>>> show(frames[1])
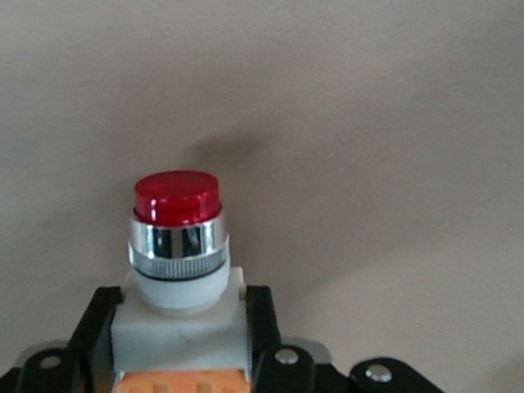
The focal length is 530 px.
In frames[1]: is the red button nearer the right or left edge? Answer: Left
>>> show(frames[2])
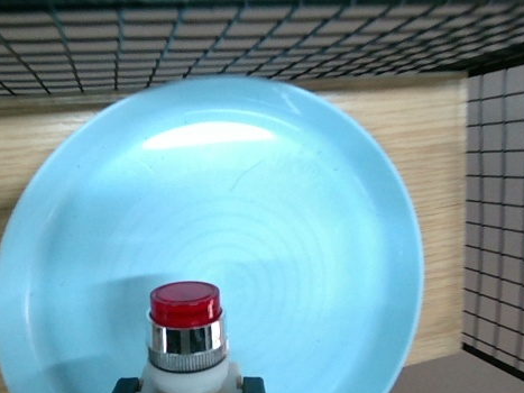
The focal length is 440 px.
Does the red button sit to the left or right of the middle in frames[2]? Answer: Left
